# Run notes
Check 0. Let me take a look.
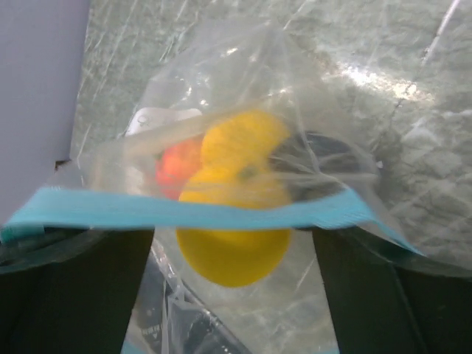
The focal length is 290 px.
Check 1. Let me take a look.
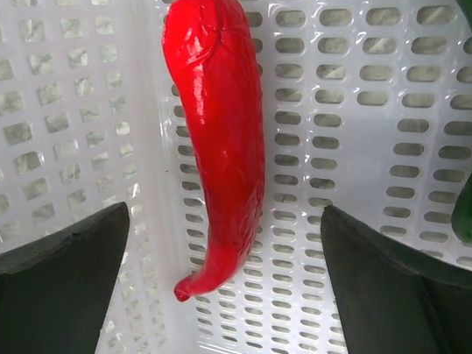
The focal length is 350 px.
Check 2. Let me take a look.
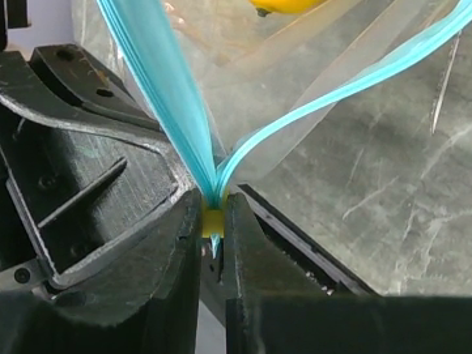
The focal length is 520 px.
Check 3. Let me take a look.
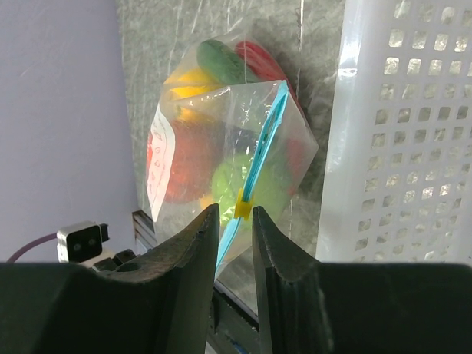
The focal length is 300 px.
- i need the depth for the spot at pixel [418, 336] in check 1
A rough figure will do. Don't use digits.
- Sixty-nine millimetres
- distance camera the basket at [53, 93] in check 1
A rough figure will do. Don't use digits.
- One hundred eighteen millimetres
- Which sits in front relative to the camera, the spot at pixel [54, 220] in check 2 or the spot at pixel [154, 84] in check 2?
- The spot at pixel [154, 84] in check 2
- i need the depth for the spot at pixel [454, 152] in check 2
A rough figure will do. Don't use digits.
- Two hundred twenty-nine millimetres
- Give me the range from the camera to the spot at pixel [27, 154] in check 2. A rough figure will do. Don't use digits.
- One hundred eighty-seven millimetres
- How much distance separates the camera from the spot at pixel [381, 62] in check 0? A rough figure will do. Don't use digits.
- Two hundred twenty-two millimetres
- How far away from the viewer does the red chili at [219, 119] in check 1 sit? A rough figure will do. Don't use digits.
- One hundred fourteen millimetres
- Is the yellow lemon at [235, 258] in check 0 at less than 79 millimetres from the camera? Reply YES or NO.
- NO
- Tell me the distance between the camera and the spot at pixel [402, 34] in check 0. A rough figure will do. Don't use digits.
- Two hundred eleven millimetres
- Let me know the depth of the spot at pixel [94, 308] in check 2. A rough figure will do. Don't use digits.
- Sixty-six millimetres
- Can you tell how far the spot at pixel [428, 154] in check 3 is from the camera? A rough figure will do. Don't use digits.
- One hundred forty-six millimetres
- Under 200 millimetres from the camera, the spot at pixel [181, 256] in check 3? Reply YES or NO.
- YES
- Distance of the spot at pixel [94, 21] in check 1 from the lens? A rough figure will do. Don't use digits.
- One hundred twenty-four millimetres
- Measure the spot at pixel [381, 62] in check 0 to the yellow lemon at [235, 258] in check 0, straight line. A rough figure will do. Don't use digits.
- One hundred eighty-five millimetres
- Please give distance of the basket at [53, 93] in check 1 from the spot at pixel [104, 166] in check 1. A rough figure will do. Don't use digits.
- Thirty-seven millimetres
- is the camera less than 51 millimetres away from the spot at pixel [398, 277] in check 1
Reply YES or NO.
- NO
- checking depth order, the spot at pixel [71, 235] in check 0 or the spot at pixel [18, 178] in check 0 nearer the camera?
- The spot at pixel [71, 235] in check 0
